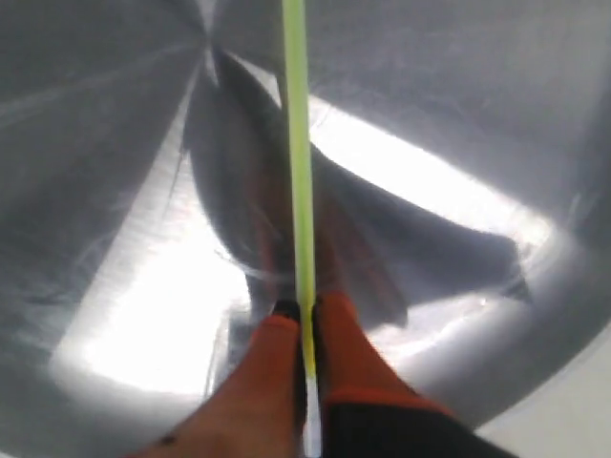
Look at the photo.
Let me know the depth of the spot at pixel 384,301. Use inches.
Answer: 5.4 inches
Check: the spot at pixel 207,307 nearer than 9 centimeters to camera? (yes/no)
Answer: no
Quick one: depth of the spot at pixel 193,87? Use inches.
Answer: 4.7 inches
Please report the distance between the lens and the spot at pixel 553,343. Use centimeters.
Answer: 14.0 centimeters
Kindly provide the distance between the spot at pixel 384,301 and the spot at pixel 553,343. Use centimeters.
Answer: 5.1 centimeters
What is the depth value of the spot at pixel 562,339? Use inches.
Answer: 5.5 inches
